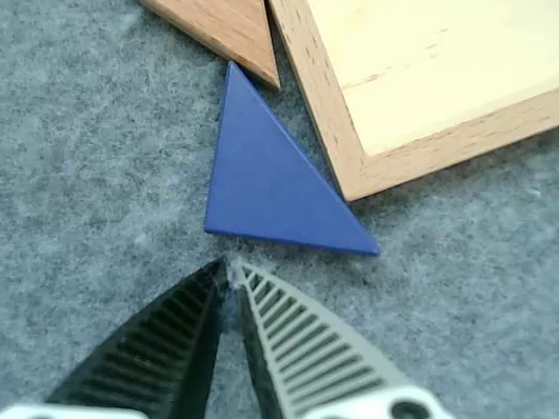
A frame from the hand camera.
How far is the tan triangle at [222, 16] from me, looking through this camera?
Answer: About 5.1 inches from the camera.
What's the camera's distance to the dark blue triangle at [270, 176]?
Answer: 4.9 inches from the camera.
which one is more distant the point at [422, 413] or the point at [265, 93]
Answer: The point at [265, 93], I'd say.
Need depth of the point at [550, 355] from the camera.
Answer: Roughly 5.2 inches.
